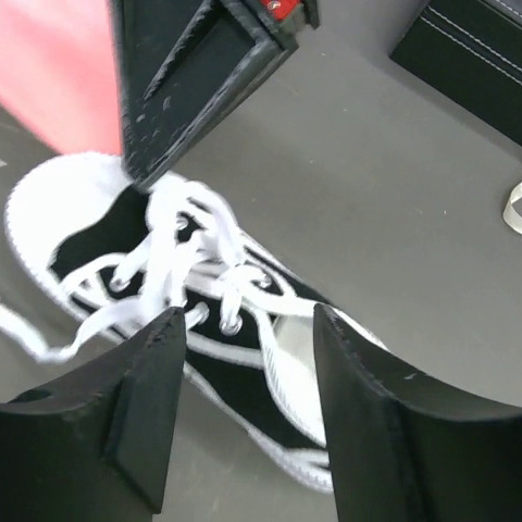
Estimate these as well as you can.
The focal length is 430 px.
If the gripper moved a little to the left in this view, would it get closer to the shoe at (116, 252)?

Yes.

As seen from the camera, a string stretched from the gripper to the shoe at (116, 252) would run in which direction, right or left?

Left.

